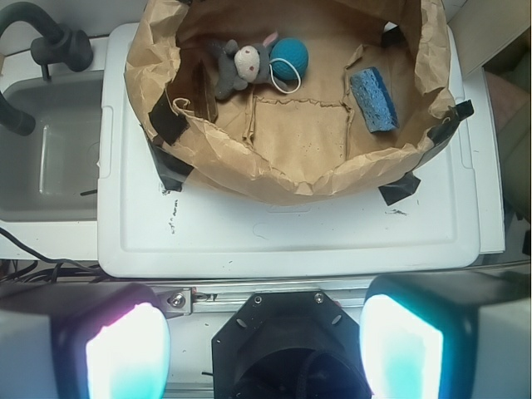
To keep the sponge in view, which half of the photo should you cover, the right or left? -> Left.
If the picture were mirrored horizontally, on which side of the white lid would the sponge show up, left or right? -> Left.
Counting pixel columns from the left edge, does the sink at pixel 49,150 come before the middle column? -> Yes.
Of the left or right border of the picture, which does the sink at pixel 49,150 sit away from? -> Right.
